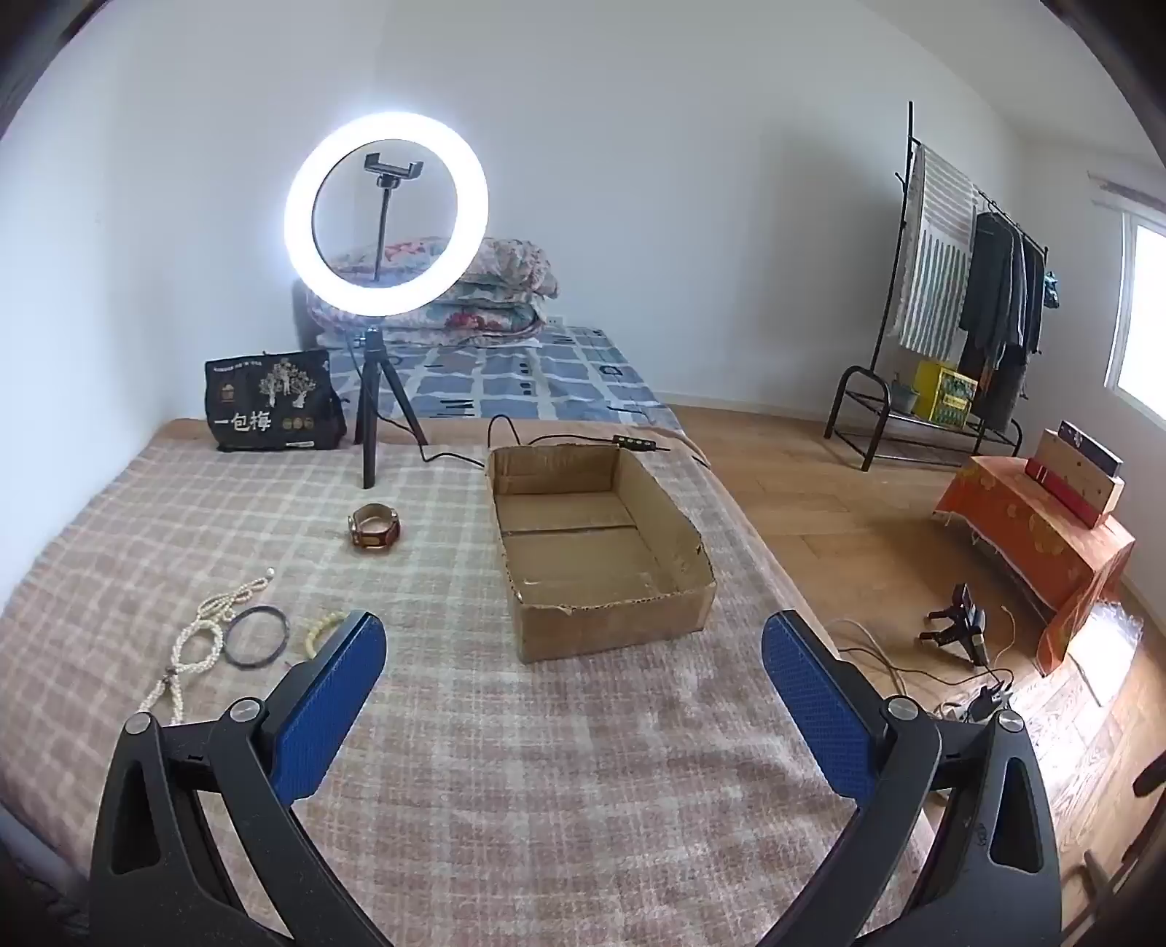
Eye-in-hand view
Operator: Depth reading at the clothes rack, in inches? Just the number.
Robot: 64.1
Operator: Give your best guess for how wide the cardboard box near x=605, y=564 is. In inches, please. Just the number.
Robot: 7.4
Operator: What's the depth of the cardboard box near x=605, y=564 in this frame, in inches? Just the number.
Robot: 17.5
Operator: Distance from camera: which is greater, the dark bag or the watch?
Robot: dark bag
